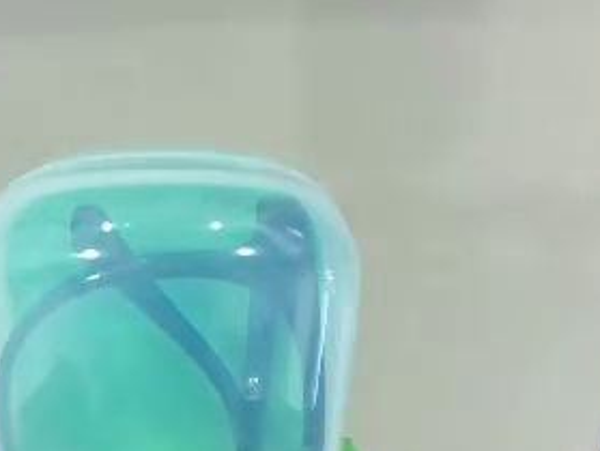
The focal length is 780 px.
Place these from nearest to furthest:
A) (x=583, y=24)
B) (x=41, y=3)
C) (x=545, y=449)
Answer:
(x=41, y=3), (x=583, y=24), (x=545, y=449)

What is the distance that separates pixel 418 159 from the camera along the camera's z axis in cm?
30.9

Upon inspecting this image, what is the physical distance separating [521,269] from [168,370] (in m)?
0.257

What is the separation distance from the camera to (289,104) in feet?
0.964

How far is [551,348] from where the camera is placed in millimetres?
350

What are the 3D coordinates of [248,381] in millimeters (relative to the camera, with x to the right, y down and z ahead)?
(-7, 22, 106)

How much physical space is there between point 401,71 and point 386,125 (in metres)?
0.022

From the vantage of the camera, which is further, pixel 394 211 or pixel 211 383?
pixel 394 211

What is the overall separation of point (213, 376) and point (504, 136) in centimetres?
23.5

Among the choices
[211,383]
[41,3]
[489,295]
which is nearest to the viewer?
[211,383]

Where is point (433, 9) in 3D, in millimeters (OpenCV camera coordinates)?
(53, -83, 290)

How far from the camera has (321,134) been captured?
0.299 m

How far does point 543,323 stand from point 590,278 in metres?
0.030

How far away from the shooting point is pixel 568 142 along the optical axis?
1.041 ft

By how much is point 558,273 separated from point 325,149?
0.402ft

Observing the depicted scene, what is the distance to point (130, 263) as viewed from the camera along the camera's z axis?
10.3cm

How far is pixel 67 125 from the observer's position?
282 mm

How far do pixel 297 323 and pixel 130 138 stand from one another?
19.7cm

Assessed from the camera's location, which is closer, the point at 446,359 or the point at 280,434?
the point at 280,434

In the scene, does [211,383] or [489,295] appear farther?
[489,295]

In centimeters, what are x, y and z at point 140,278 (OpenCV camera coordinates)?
(-2.1, 0.7, 10.3)

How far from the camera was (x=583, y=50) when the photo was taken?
30.5 centimetres

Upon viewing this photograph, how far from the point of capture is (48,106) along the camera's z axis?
10.95 inches
